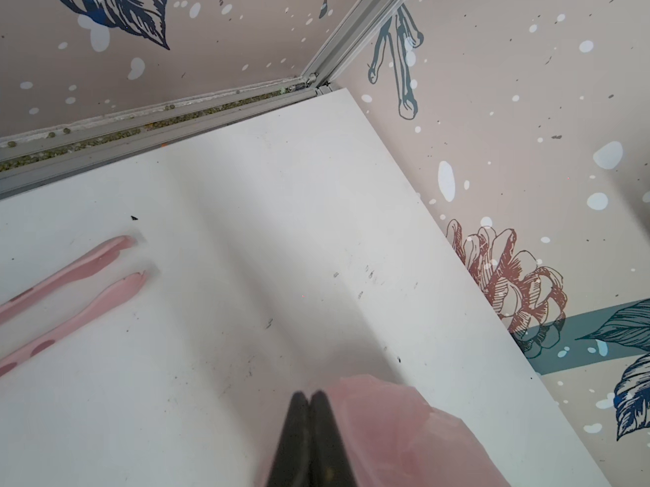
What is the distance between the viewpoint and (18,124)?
26.2cm

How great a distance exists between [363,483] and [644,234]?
51.0 centimetres

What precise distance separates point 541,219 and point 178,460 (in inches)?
21.61

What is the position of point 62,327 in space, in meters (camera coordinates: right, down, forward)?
(-0.156, 0.046, 0.192)

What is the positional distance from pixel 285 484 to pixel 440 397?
420mm

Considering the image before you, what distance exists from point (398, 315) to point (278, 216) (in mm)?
198

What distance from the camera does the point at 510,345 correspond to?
0.601 m

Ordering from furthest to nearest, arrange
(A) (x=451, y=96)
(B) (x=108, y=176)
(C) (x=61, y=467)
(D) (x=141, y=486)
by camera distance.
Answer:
(A) (x=451, y=96) → (B) (x=108, y=176) → (D) (x=141, y=486) → (C) (x=61, y=467)

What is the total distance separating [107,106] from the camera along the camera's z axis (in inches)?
12.52

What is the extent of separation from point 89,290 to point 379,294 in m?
0.310

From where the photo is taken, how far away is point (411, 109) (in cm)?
54.4

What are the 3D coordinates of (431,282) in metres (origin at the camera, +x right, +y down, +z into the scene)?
(0.157, 0.053, 0.513)

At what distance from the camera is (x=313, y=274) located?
0.371 metres

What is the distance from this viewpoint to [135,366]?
236 millimetres

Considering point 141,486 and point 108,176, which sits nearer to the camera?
point 141,486

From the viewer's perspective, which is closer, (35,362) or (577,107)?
(35,362)

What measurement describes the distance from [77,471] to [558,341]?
669 mm

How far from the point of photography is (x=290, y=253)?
14.22 inches

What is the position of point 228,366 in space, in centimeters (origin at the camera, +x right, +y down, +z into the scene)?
(-8.1, 9.4, 27.8)

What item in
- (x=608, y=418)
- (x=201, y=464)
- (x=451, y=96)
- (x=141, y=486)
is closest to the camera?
(x=141, y=486)

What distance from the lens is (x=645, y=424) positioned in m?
0.588

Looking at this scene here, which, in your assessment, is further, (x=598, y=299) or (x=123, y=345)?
(x=598, y=299)

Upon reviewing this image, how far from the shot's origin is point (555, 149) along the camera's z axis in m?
0.477
